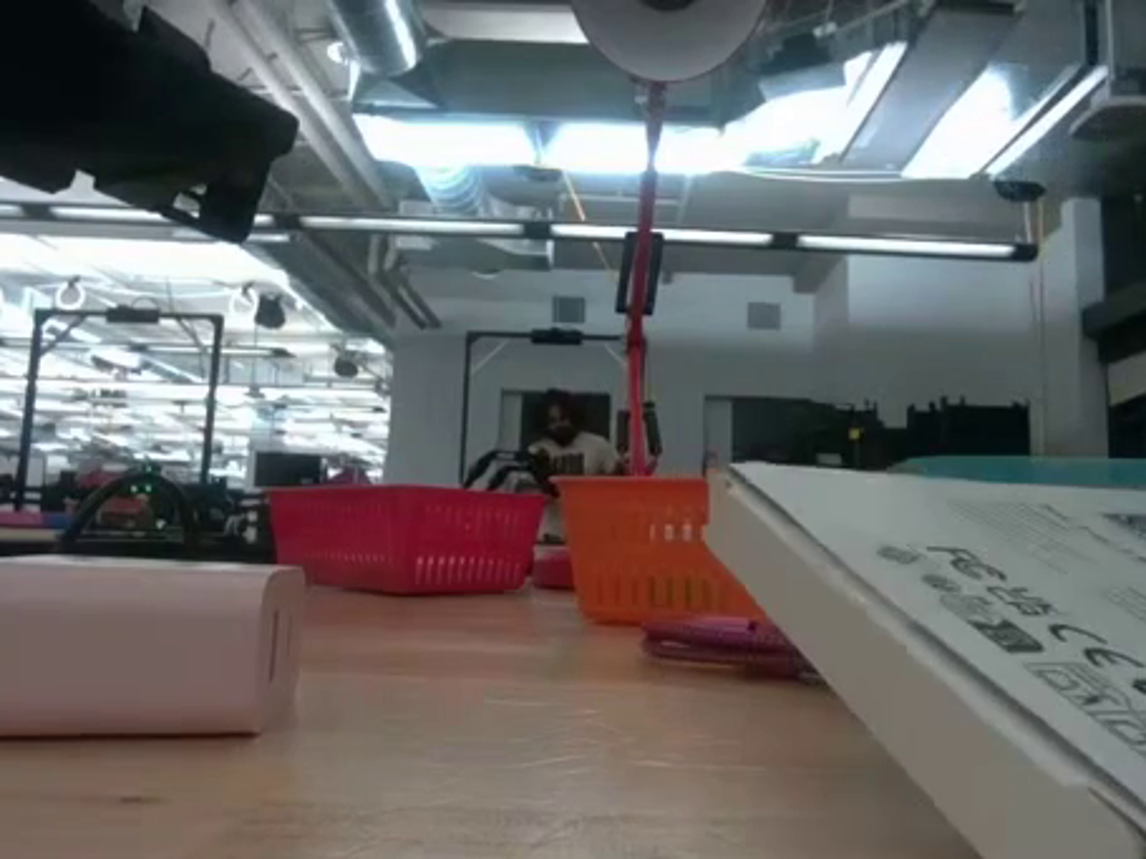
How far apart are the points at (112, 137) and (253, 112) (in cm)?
3.9
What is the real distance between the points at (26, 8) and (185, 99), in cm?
4.3
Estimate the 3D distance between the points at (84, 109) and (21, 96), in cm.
1.5
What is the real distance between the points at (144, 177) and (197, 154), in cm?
2.8
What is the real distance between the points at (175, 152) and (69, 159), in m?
0.03
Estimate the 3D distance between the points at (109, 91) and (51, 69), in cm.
1.7
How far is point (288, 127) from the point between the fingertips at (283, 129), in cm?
0.2
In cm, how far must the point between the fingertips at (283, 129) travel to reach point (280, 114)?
0.5
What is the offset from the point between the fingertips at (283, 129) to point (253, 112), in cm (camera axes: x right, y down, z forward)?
-0.7, -0.3, -0.5
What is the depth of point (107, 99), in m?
0.23
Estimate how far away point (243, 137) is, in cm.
23.3
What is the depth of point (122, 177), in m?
0.26
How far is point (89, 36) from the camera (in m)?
0.23
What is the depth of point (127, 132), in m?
0.23
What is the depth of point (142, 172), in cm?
25.3
